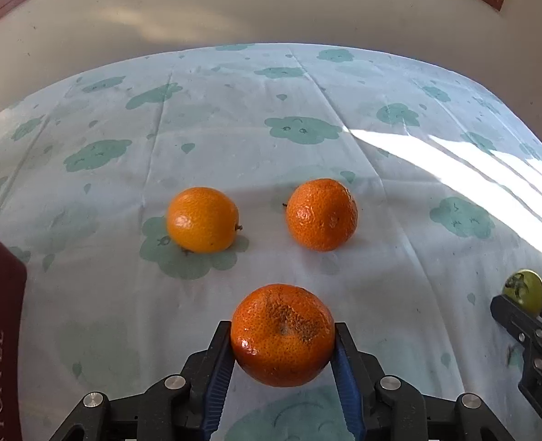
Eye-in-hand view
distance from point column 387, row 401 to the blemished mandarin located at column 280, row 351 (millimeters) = 41
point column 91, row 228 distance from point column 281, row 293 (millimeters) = 144
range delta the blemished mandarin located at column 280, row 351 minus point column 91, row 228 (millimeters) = -76
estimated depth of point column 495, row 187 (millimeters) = 220
